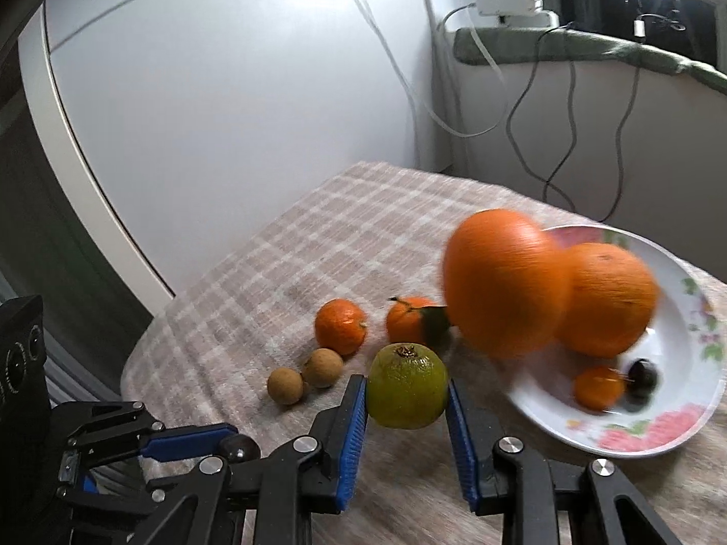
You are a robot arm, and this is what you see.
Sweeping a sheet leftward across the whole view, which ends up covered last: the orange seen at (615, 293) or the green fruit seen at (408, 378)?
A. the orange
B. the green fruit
B.
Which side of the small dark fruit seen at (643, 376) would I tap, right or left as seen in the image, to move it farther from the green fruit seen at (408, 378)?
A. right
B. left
B.
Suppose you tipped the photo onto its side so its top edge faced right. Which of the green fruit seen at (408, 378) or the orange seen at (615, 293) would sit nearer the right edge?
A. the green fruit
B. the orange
B.
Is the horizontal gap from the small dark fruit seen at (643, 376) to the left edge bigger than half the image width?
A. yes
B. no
A.
